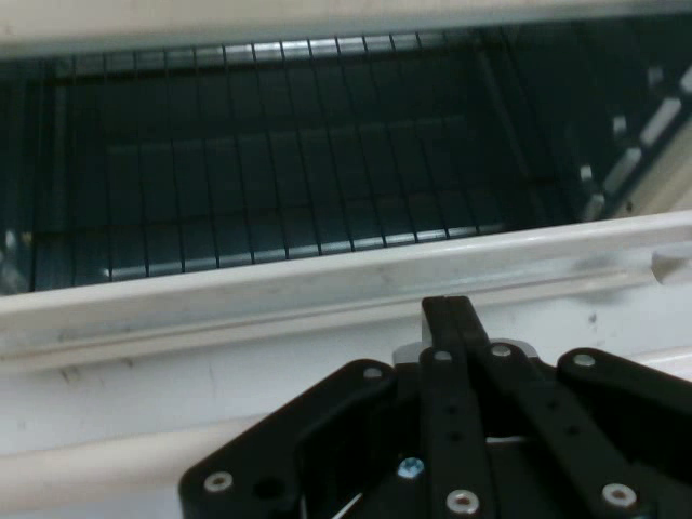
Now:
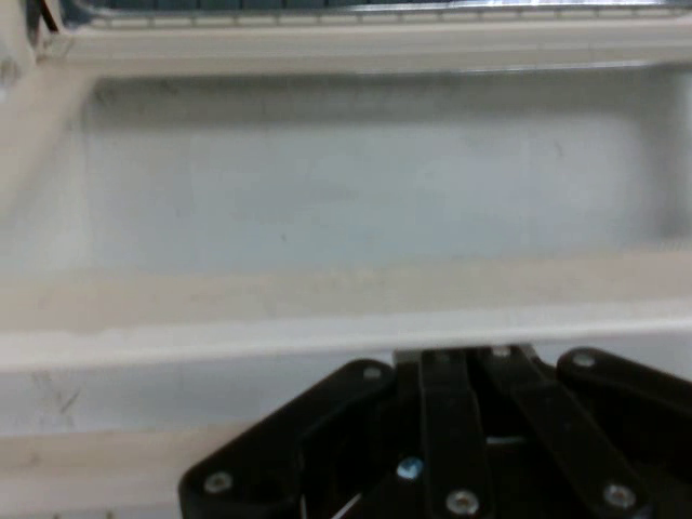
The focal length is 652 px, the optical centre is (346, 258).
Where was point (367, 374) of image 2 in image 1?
on the gripper
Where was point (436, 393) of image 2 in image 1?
on the gripper
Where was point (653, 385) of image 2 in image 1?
on the gripper
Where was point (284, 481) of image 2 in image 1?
on the gripper
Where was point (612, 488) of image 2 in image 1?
on the gripper
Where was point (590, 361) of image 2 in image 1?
on the gripper
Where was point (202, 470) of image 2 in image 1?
on the gripper
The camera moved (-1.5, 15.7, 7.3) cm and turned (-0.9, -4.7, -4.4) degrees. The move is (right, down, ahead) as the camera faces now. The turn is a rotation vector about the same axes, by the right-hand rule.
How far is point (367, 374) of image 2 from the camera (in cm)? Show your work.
In image 1: it moves with the camera, so can't triangulate
Estimated depth ≈ 14.1 cm
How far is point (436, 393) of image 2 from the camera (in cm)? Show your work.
In image 1: it moves with the camera, so can't triangulate
Estimated depth ≈ 12.6 cm
